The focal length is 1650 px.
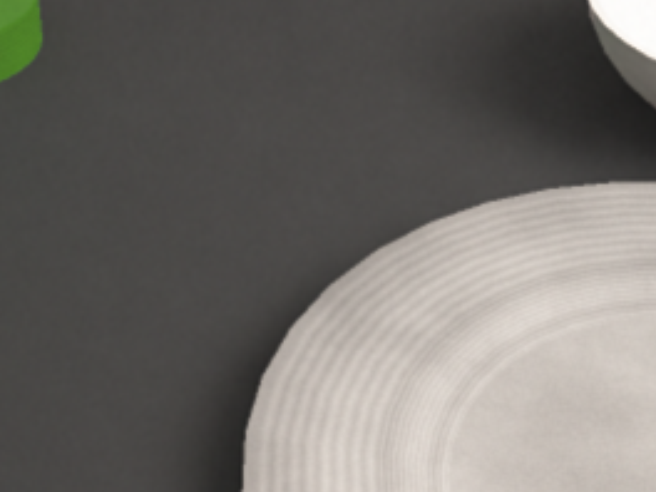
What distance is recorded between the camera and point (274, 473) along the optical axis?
0.386m

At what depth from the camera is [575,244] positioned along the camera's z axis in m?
0.460

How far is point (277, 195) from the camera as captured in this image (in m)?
0.497

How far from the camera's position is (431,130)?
1.726 ft
